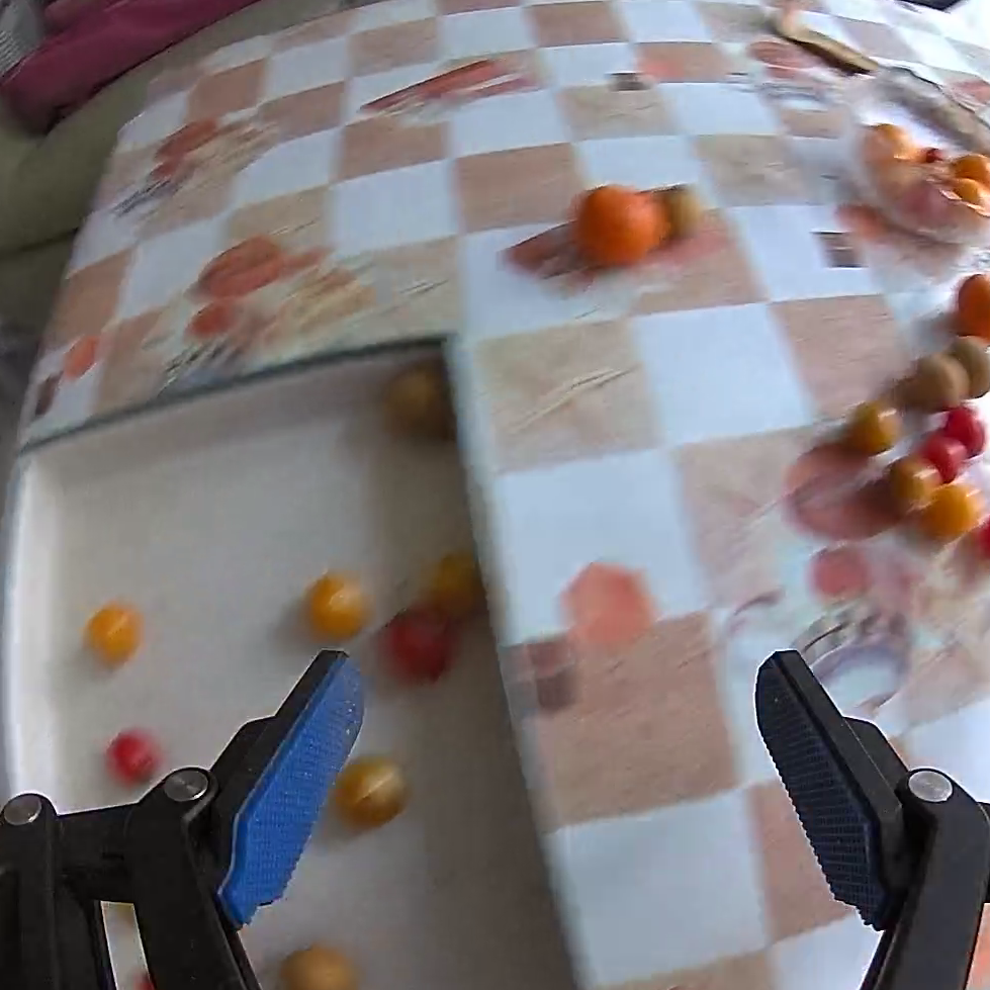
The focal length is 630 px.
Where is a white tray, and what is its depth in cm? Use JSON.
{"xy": [202, 511], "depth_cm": 22.2}
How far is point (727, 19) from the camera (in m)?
0.367
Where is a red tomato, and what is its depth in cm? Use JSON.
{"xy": [416, 634], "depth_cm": 18.7}
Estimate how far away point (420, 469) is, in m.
0.229
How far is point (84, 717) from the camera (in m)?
0.187
